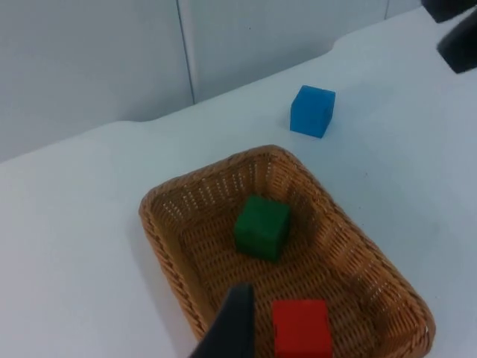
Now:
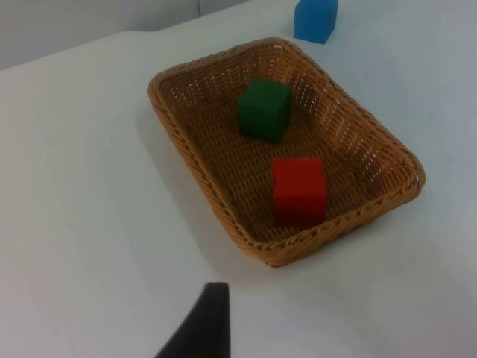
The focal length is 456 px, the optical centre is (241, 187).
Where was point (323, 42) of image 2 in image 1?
[320, 136]
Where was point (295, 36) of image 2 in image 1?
[291, 129]
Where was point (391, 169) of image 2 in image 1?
[399, 310]
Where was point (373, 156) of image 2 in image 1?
[379, 290]
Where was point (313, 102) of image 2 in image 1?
[313, 218]
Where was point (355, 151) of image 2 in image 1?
[359, 279]
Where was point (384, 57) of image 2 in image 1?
[384, 154]
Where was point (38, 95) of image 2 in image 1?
[24, 199]
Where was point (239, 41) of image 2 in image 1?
[234, 133]
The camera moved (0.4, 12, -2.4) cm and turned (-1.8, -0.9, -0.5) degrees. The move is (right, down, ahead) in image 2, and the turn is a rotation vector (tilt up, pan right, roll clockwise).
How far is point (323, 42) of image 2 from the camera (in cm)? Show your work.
Match in image 1: (320, 136)
Lens distortion: small
Corrected for the turn = (320, 136) rotated by (1.8, 0.9, 0.5) degrees = (328, 122)
Shift in y = 122 − 42 = 80 px
Pixels from centre = 122 − 187 = -65 px
Depth = (focal length × move down − pixels from centre × move ahead) / shift = (456 × 12 − (-65) × (-2.4)) / 80 = (5472 − 156) / 80 = 5316 / 80 = 66.5 cm
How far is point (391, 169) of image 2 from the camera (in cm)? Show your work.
Match in image 1: (399, 310)
Lens distortion: small
Corrected for the turn = (399, 310) rotated by (1.8, 0.9, 0.5) degrees = (405, 297)
Shift in y = 297 − 169 = 128 px
Pixels from centre = 297 − 187 = 110 px
Depth = (focal length × move down − pixels from centre × move ahead) / shift = (456 × 12 − 110 × (-2.4)) / 128 = (5472 − (-264)) / 128 = 5736 / 128 = 44.8 cm
